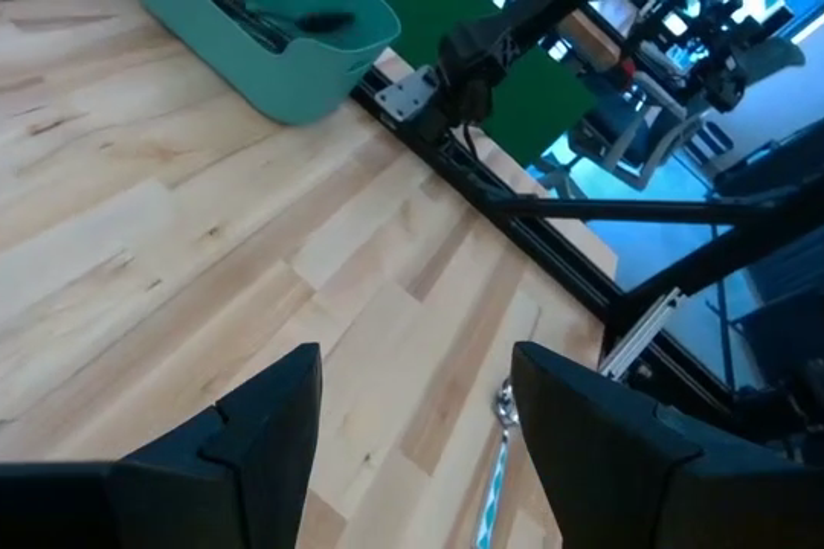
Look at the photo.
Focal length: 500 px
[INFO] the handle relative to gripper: right: 9.9 centimeters, down: 27.1 centimeters, forward: 25.6 centimeters
